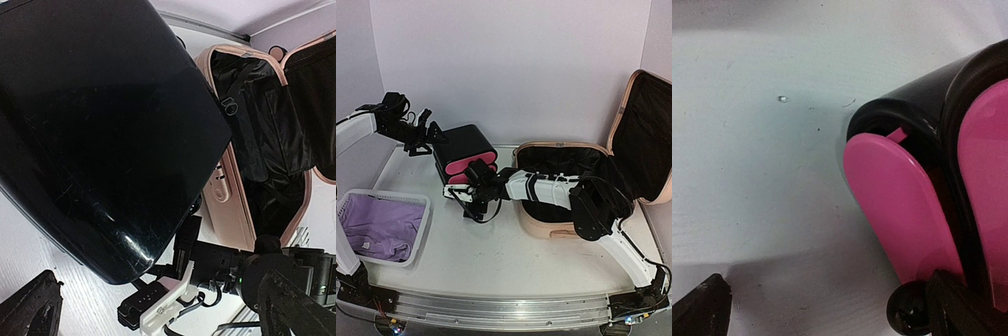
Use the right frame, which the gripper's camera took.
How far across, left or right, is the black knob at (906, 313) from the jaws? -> Right: 36 mm
